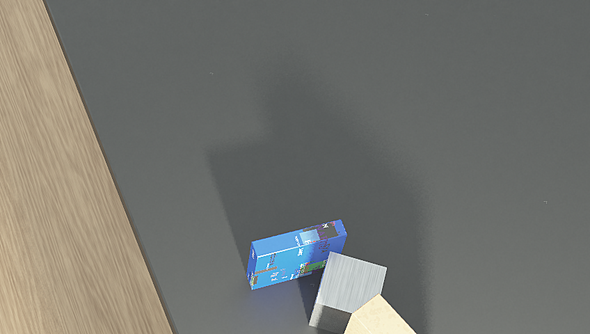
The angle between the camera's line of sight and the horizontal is 57°.
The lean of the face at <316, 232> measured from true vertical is 90°.
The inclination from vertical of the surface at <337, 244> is 0°.
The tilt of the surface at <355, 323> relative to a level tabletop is 90°.
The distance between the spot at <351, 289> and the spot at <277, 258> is 9 centimetres.
